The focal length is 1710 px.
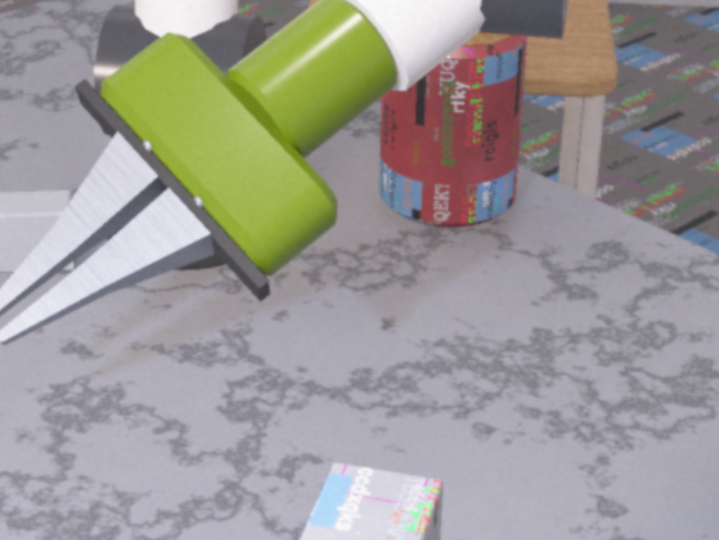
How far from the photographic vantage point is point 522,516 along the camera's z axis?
31.49 inches

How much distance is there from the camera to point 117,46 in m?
0.95

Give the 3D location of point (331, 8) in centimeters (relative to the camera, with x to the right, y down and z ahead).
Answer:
(-1.2, -11.3, 73.8)

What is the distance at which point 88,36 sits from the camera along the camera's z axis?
1.30 meters

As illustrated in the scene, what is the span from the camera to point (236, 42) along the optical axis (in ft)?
3.10

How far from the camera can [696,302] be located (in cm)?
97.2

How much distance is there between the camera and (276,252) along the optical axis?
71.2 cm

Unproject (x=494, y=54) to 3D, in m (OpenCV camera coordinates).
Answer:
(0.078, -0.125, 0.988)

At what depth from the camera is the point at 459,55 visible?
983 mm

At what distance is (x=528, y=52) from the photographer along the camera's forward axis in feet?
7.70

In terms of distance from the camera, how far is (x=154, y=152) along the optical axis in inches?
28.62
